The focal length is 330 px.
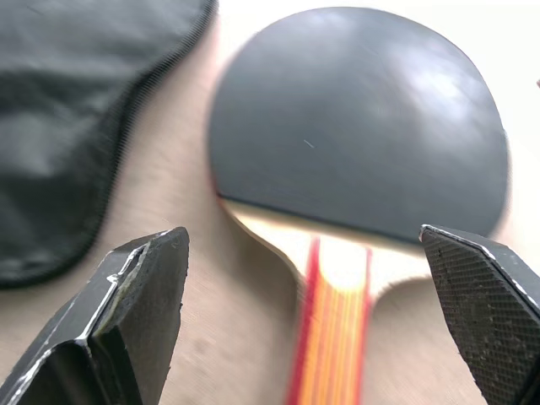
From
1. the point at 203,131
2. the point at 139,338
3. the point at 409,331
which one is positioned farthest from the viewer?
the point at 203,131

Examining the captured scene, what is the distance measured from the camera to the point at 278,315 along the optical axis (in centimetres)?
13.1

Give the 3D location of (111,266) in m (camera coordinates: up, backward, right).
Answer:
(-0.013, -0.070, -0.032)

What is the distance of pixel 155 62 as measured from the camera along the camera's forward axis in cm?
17.8

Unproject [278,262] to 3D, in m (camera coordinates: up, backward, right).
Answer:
(-0.025, -0.140, 0.005)

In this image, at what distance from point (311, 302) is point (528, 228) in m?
0.104

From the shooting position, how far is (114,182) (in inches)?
6.00

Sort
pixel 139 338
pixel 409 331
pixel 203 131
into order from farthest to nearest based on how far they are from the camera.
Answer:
pixel 203 131, pixel 409 331, pixel 139 338

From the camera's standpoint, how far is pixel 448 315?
0.286ft

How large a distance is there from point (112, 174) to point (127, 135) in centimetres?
2.2

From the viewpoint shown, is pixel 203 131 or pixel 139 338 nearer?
pixel 139 338

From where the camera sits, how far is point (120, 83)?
0.559 feet

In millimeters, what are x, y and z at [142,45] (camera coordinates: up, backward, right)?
(86, -182, -68)

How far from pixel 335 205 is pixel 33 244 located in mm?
129

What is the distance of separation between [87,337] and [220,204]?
96mm

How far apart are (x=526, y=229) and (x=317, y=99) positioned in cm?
11.1

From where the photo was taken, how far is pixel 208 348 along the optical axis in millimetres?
127

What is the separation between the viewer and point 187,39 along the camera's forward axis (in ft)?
0.611

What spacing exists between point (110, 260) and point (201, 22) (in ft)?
0.552

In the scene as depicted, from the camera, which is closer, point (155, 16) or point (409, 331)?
point (409, 331)

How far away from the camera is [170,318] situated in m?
0.083

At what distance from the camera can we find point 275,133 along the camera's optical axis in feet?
0.519

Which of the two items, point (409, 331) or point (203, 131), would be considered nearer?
point (409, 331)
